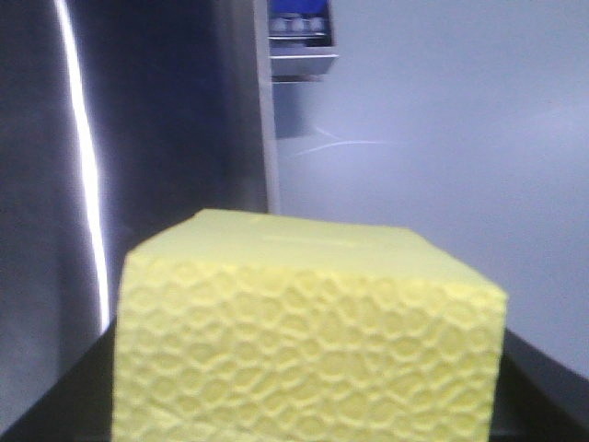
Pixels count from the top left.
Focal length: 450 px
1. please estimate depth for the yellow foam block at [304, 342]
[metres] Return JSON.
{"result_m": 0.079}
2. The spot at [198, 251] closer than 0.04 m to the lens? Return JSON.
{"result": false}
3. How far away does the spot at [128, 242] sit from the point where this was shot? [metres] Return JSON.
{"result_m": 0.261}
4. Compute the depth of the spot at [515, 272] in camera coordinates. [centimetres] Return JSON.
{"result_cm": 102.0}
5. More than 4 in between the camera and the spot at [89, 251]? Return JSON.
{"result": true}
